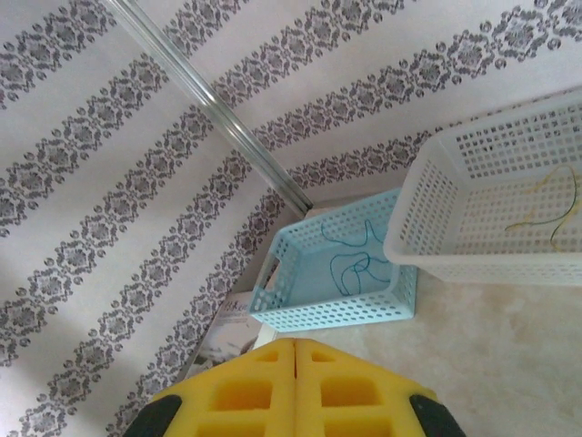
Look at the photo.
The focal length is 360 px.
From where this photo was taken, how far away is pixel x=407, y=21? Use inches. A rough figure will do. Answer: It's 19 inches away.
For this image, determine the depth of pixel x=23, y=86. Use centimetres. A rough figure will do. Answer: Pixel x=23, y=86 sits about 59 centimetres away.
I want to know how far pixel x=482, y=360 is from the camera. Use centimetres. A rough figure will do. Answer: 42 centimetres.
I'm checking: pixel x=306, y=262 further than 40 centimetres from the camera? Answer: yes
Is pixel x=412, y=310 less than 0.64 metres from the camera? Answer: yes
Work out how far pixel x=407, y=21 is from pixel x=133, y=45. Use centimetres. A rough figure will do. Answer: Somewhere around 53 centimetres.
